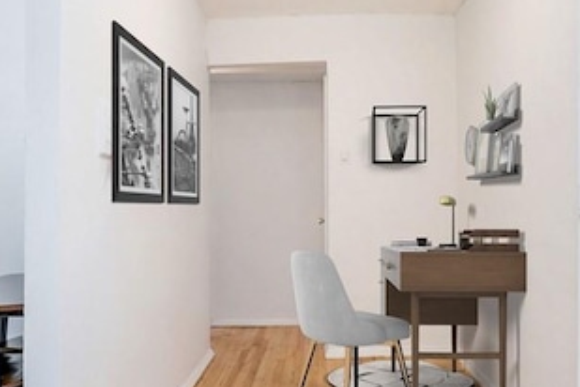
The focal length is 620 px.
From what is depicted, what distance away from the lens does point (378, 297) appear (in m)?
4.39

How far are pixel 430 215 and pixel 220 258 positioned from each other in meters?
2.25

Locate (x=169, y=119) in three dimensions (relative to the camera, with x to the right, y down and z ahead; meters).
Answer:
(-0.61, -0.39, 3.37)

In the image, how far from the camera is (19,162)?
3834 millimetres

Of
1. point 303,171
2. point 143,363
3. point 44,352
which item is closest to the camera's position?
point 44,352

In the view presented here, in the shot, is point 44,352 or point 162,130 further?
point 162,130

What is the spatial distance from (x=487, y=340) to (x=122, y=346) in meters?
2.03

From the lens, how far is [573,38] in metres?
2.20

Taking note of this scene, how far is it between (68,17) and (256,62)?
2.53 metres

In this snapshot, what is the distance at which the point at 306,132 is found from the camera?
18.8 ft

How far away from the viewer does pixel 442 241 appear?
4.34 m

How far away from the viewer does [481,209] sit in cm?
370

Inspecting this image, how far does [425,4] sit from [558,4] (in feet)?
6.14

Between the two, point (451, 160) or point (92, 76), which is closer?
point (92, 76)

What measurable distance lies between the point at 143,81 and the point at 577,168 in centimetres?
190

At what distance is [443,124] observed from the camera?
14.3 ft

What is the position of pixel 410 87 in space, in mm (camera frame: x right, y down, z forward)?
(875, -767, 4395)

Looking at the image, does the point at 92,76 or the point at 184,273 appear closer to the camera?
the point at 92,76

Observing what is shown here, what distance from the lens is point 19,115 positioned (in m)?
3.85

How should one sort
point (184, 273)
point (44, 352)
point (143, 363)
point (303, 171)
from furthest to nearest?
point (303, 171) > point (184, 273) > point (143, 363) > point (44, 352)

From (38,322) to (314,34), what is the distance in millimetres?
3082

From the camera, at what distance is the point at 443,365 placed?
4121 millimetres

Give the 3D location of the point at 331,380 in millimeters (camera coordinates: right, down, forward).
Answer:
(266, 1156, 3830)
